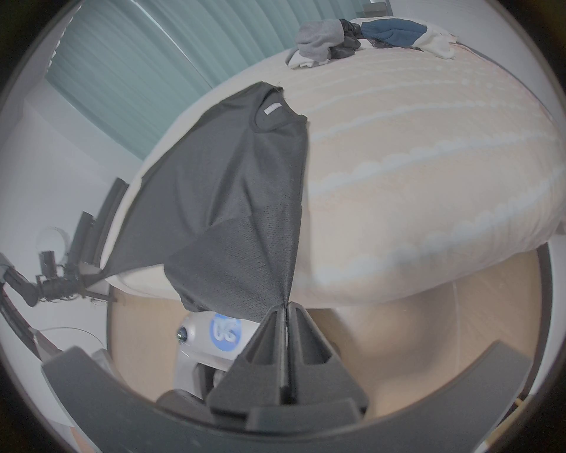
the surface at (x=380, y=99) vs the surface at (x=207, y=323) closest	surface at (x=380, y=99)
nearer the camera, the surface at (x=329, y=290) or the surface at (x=211, y=358)	surface at (x=329, y=290)
the surface at (x=325, y=282) observed depth (millimeters)	115
camera range to the surface at (x=414, y=237) (millimeters)	90
